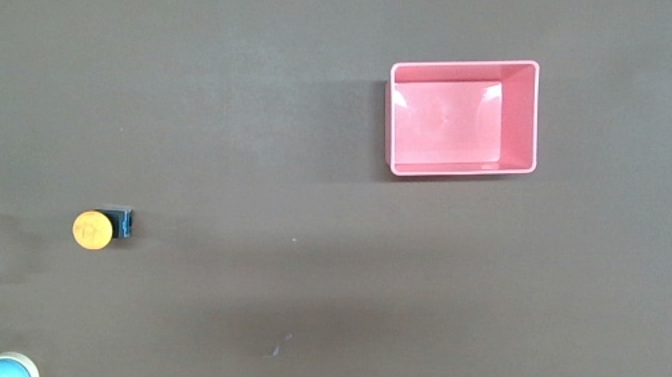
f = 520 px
> Which half of the photo should I crop off to keep the yellow cap at (92, 228), left or right?
right
> To centre the yellow cap at (92, 228), which direction would be productive to pan, left or right?
left
